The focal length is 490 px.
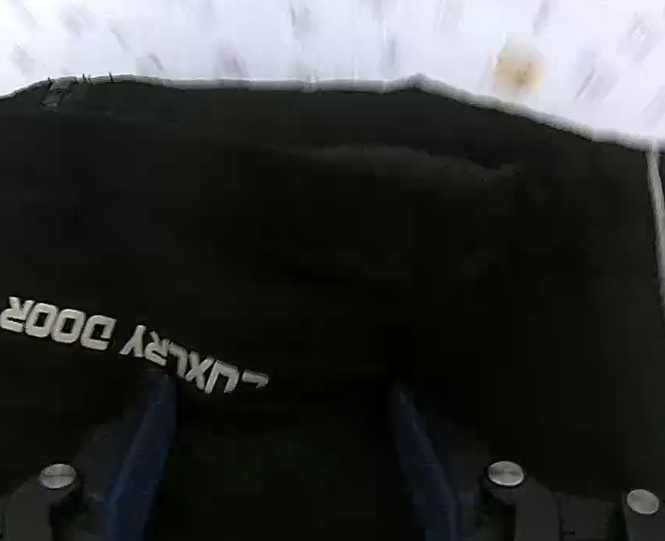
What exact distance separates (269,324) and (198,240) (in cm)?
3.5

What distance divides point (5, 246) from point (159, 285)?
0.056m

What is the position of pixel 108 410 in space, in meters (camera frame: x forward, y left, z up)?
(0.119, 0.061, -0.039)

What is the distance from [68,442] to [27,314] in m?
0.042

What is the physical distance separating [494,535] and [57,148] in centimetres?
17.5

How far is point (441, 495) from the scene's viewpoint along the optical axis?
0.284 feet

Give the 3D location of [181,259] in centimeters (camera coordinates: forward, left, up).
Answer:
(14.6, 4.7, 0.3)

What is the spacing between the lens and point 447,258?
0.161 metres

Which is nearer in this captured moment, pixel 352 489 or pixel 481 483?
pixel 481 483

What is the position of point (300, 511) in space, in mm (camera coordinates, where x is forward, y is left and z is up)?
(114, 7, -62)

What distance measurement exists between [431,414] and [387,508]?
2.8 cm

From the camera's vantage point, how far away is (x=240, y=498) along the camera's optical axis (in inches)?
4.49

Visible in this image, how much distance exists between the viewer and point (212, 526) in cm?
10.7

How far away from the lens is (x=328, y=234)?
157 mm

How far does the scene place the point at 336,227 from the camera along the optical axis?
0.517ft

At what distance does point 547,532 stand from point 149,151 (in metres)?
0.156

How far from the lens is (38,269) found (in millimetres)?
132

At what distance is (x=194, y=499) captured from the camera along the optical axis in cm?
11.1

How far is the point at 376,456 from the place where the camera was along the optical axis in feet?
0.420

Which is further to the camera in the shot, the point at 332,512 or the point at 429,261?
the point at 429,261

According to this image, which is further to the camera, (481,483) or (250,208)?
(250,208)
